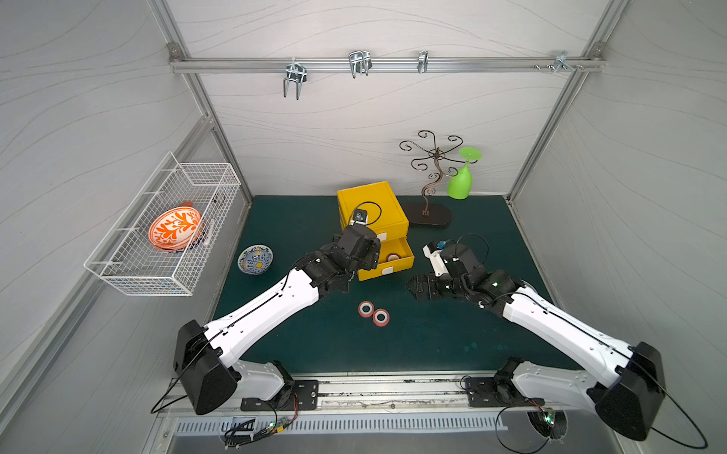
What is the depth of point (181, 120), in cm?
84.4
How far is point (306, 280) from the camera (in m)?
0.50
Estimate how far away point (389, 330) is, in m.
0.88
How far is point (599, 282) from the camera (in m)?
0.78
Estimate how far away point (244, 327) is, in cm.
43.6
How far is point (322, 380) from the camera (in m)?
0.78
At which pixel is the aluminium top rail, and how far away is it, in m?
(593, 65), 0.806 m
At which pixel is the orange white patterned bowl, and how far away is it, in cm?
(175, 229), 68.3 cm
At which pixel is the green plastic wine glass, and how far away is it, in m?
(459, 185), 0.975 m
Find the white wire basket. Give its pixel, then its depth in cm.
(165, 240), 65.8 cm
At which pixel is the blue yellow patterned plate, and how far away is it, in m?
(255, 260), 1.016 m
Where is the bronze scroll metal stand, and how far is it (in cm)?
(424, 213), 115.4 cm
